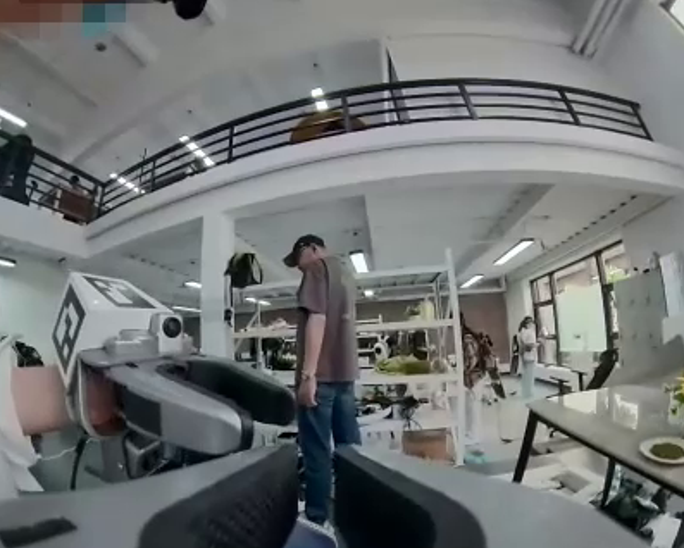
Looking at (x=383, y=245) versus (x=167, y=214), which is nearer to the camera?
(x=167, y=214)

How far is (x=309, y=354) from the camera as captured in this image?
121.1 centimetres

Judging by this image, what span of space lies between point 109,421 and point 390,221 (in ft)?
12.271

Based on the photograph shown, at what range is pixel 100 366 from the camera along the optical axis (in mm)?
110

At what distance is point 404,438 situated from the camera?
2064 mm

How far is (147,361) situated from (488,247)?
16.478 feet

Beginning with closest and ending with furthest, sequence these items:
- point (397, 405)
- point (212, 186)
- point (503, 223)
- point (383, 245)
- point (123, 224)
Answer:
point (397, 405), point (212, 186), point (123, 224), point (503, 223), point (383, 245)

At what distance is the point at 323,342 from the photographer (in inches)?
52.01

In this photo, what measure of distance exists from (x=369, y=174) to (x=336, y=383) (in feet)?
5.881

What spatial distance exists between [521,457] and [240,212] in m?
2.939

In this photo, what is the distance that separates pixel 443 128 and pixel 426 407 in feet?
8.240

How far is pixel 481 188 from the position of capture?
2920 millimetres

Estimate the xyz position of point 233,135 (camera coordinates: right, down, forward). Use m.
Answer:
(-1.280, -1.741, 2.908)

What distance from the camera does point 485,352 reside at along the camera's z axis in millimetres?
2928

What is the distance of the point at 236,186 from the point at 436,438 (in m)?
3.100

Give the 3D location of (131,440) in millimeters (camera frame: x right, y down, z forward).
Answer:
(-137, 105, 116)

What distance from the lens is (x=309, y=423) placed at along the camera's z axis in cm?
112.8

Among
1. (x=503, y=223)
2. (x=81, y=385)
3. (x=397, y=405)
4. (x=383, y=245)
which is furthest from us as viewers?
(x=383, y=245)

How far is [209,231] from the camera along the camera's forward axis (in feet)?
8.072

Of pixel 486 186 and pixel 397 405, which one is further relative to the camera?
pixel 486 186

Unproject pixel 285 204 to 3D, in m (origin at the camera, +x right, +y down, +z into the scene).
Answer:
(-0.559, -0.710, 2.569)

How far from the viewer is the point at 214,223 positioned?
247.1 centimetres

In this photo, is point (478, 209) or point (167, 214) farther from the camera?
point (478, 209)
